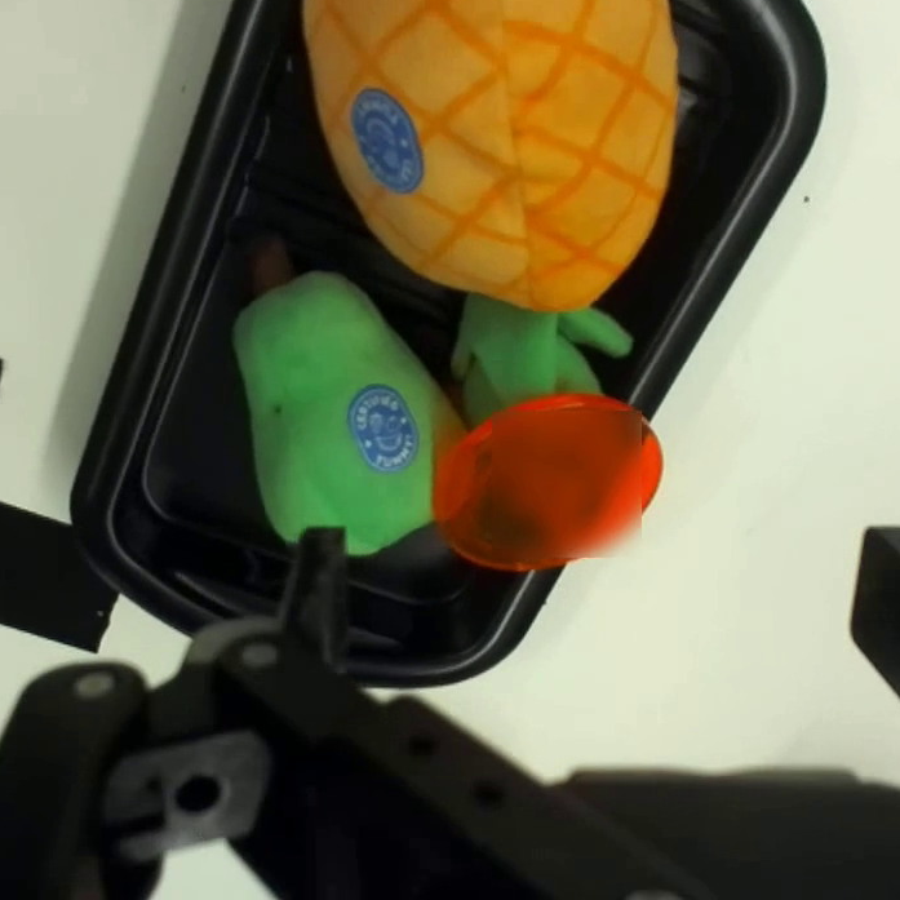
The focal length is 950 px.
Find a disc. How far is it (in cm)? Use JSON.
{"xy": [539, 487], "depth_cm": 26.7}
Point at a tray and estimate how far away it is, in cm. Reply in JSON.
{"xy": [788, 125], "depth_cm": 25.2}
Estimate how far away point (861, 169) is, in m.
0.287
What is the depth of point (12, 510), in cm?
32.2
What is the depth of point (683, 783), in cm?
9.6
